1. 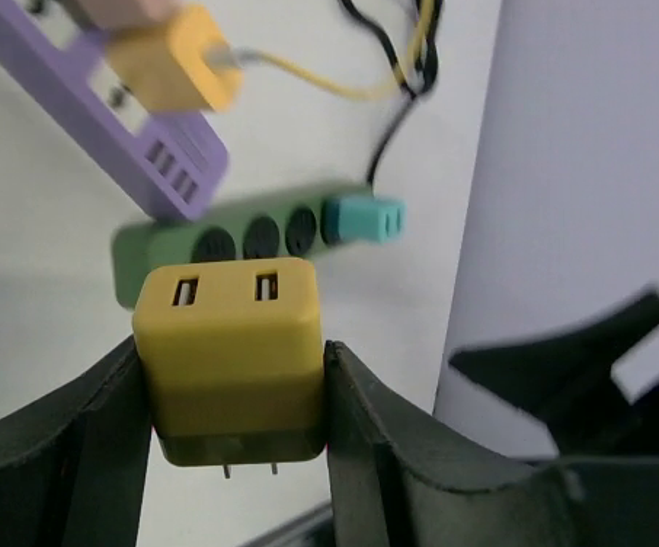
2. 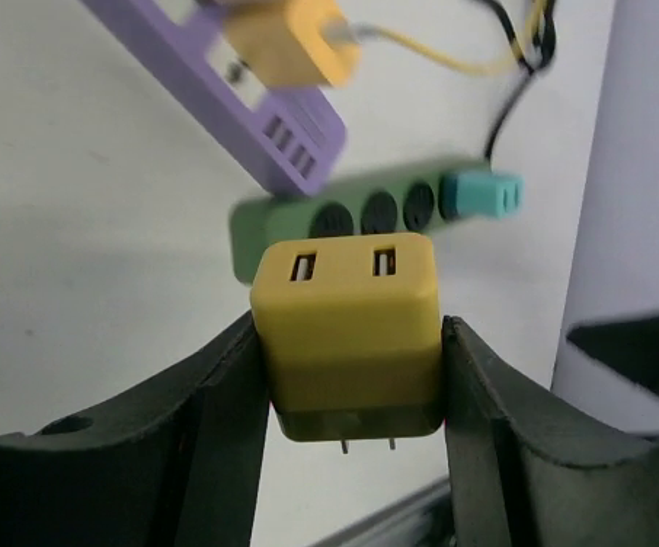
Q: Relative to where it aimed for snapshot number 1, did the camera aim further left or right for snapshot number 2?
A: Left.
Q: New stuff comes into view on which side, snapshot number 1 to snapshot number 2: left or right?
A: Left.
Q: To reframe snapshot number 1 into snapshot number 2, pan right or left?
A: Left.
